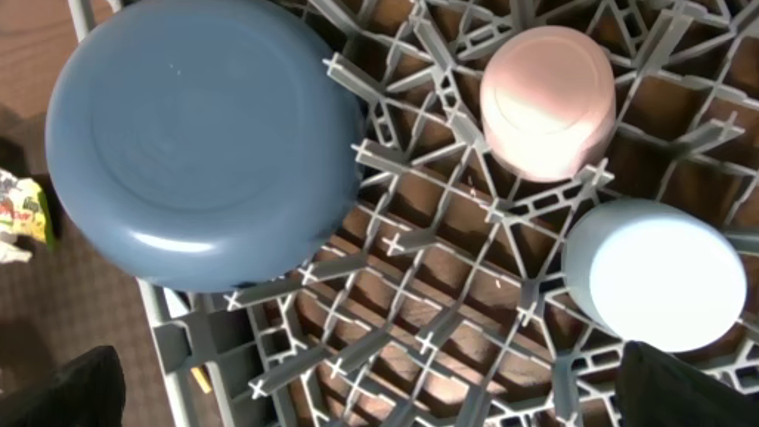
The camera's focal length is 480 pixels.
The horizontal and vertical correction to target the pinkish-white cup is 3.0 inches right and 1.2 inches up.
Depth-wise, along the approach, the pinkish-white cup lies in front of the fingers by 5.6 inches.
